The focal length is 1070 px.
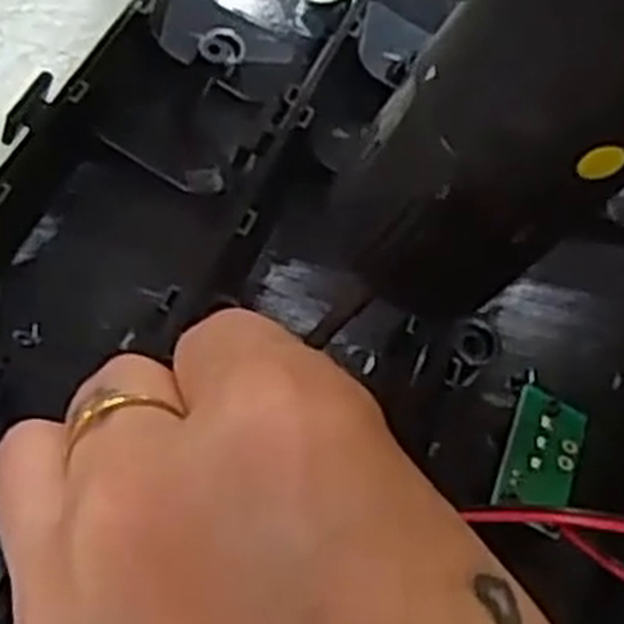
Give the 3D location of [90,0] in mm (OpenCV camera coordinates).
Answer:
(-65, -91, 307)

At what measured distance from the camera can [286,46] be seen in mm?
303

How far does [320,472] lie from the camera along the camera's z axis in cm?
12.9

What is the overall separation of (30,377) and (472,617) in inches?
5.15

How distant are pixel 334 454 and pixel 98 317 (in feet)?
0.408

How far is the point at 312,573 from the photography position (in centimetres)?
12.5

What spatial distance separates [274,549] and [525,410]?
0.362 feet

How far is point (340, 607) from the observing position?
0.409ft

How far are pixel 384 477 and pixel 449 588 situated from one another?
0.050 feet

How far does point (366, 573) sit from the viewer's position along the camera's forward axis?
0.415 feet

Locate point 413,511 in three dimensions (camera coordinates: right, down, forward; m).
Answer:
(0.012, 0.025, 0.134)

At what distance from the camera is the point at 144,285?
249mm

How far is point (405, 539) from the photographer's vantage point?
0.131 meters

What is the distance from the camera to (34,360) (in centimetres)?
23.4

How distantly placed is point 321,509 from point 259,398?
16 millimetres

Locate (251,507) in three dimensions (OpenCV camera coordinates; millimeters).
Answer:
(-7, 23, 127)

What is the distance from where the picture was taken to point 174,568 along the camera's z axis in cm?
12.4
